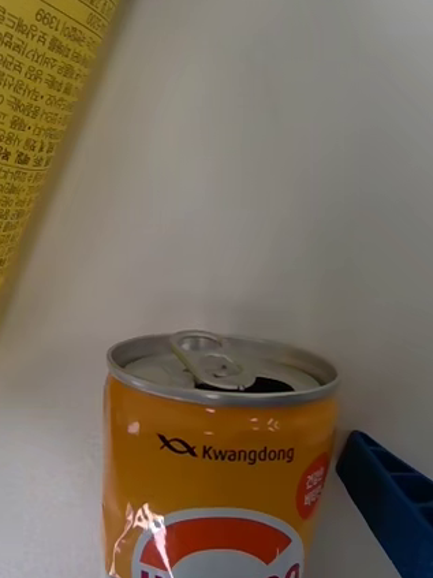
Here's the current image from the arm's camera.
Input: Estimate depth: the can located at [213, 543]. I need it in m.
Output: About 0.099 meters.
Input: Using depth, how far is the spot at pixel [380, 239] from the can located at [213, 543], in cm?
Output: I'd say 8.0 centimeters.
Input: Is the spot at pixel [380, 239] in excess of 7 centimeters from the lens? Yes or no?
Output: yes
